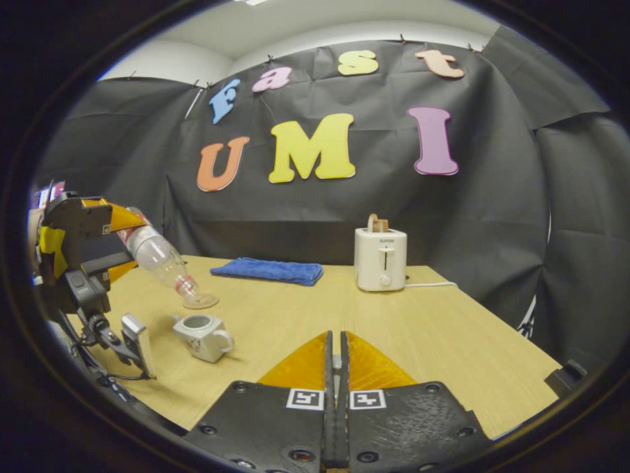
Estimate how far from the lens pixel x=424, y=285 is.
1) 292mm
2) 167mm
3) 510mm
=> 3
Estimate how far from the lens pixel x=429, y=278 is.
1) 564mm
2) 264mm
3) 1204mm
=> 1
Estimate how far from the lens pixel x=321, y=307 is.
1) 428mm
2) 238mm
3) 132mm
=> 1
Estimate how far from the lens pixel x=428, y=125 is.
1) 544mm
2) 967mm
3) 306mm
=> 1
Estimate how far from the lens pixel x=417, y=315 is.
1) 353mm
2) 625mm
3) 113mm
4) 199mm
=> 1
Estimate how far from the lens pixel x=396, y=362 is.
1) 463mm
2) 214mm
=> 2
